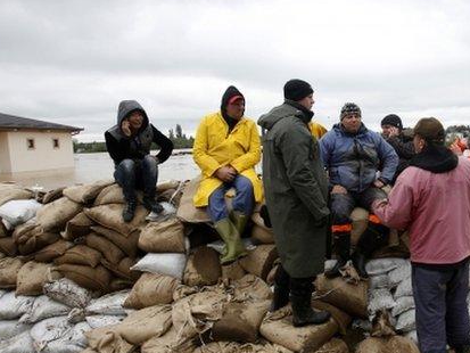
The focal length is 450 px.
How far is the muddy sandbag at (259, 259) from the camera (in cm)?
370.1
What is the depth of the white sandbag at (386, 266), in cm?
364.3
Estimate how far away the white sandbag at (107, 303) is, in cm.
380.5
